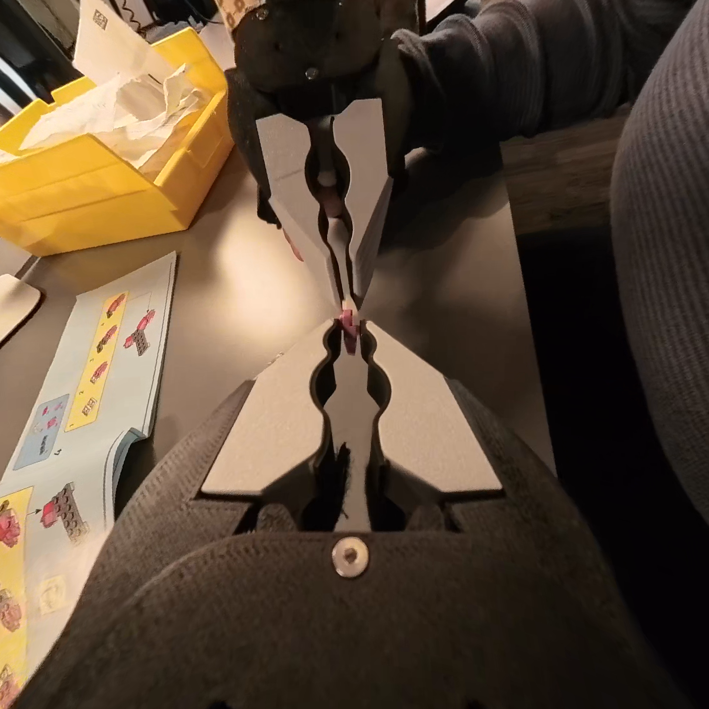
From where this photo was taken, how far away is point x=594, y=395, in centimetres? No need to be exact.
Estimated at 23 centimetres.
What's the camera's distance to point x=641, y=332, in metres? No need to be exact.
0.15 metres from the camera.
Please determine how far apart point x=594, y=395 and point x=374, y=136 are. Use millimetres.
Looks like 237 millimetres.
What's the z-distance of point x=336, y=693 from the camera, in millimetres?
37 millimetres, roughly.
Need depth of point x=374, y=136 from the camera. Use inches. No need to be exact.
6 inches from the camera.
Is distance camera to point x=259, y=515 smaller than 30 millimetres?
no
